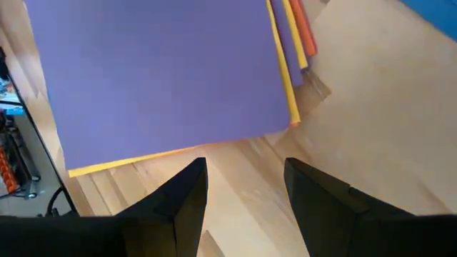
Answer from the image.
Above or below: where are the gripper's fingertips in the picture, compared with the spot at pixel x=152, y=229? Above.
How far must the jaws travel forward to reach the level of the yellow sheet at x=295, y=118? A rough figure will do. 2cm.
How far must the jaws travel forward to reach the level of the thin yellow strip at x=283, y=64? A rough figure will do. 3cm.
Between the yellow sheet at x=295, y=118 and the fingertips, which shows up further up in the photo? The yellow sheet at x=295, y=118.
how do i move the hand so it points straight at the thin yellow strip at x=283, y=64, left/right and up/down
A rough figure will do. Right by 2cm; up by 4cm.
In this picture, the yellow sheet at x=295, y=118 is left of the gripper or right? Right.
